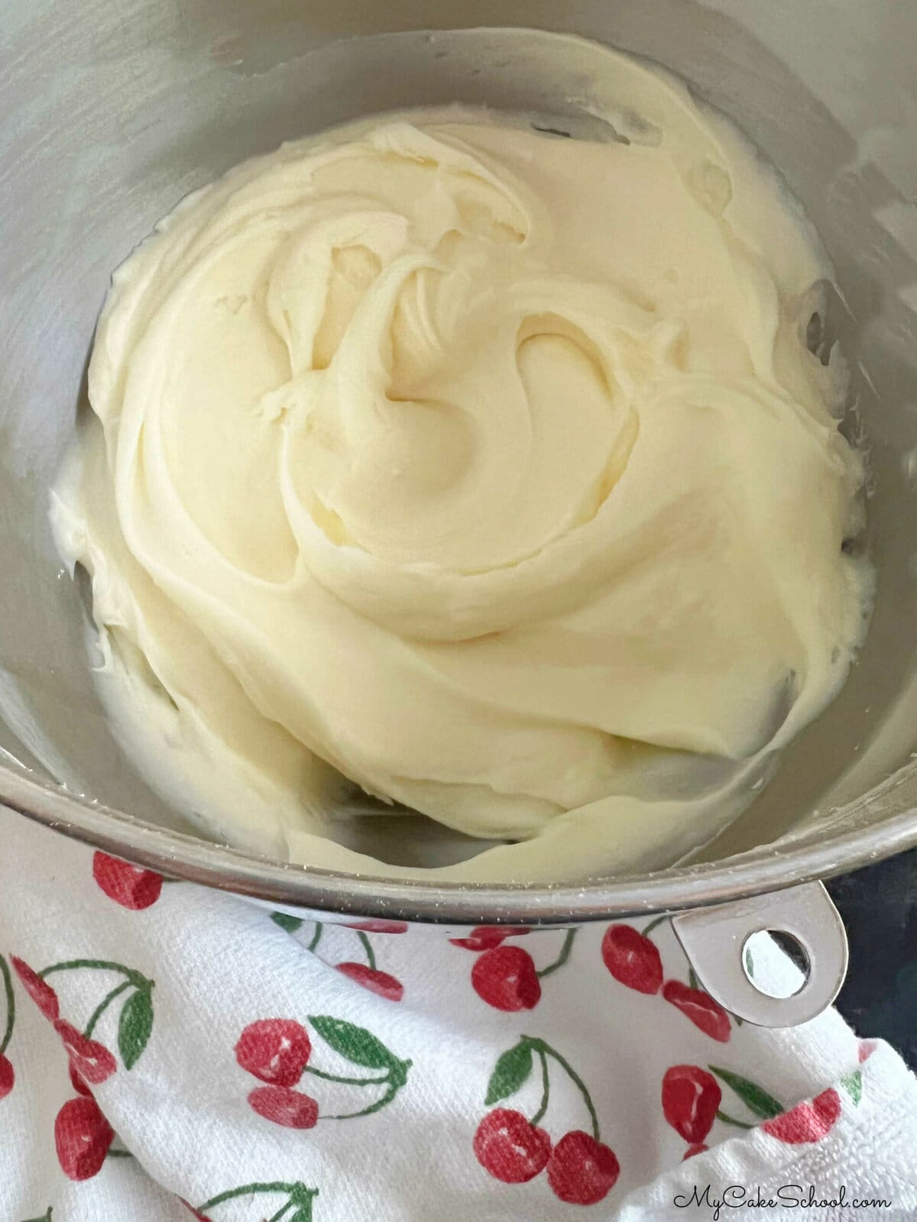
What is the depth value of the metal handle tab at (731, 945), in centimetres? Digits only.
26.4
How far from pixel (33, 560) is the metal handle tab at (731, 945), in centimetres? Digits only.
19.4
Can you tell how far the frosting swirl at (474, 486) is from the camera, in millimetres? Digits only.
362
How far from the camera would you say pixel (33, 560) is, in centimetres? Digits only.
34.8
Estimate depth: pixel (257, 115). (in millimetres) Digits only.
402
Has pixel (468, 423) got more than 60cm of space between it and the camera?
No
